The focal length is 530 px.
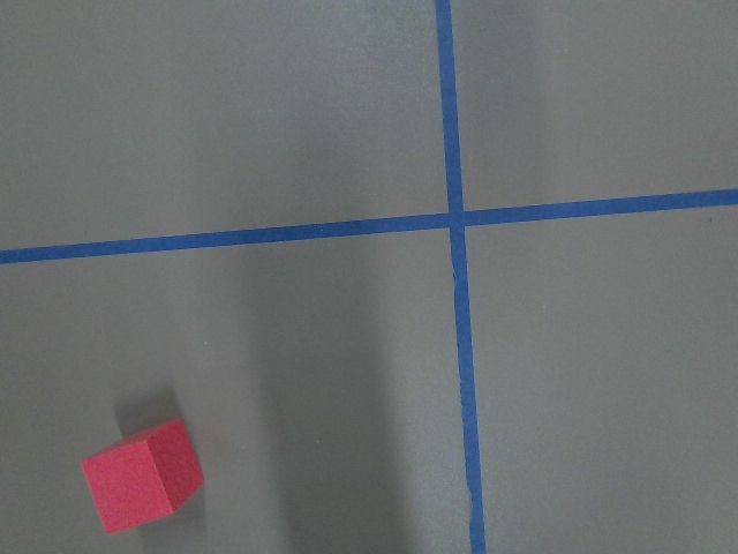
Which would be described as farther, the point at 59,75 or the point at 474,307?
the point at 59,75

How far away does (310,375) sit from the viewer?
37.5cm

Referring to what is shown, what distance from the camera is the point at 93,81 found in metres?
0.384

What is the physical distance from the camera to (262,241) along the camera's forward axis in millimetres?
374

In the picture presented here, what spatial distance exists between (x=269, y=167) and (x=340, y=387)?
16.1 centimetres

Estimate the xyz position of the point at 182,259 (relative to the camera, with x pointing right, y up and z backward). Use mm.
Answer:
(-134, 11, -382)

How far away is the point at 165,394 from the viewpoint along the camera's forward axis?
1.270 feet

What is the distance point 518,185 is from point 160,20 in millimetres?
275

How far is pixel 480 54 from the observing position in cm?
35.2

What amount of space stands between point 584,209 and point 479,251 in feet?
0.238

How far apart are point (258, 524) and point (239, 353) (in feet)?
0.409

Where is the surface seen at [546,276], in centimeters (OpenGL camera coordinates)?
(11.8, -0.1, -35.4)

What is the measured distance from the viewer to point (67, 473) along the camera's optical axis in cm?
39.8

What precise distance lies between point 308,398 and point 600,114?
273mm

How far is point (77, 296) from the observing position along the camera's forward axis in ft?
1.286

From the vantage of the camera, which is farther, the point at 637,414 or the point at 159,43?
the point at 159,43

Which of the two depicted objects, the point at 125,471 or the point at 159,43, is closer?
the point at 125,471

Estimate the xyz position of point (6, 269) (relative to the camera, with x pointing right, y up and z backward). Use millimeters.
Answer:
(-272, 4, -398)

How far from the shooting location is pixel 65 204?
0.390m

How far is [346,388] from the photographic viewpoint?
37.2 cm

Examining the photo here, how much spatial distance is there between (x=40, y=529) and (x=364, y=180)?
1.180ft
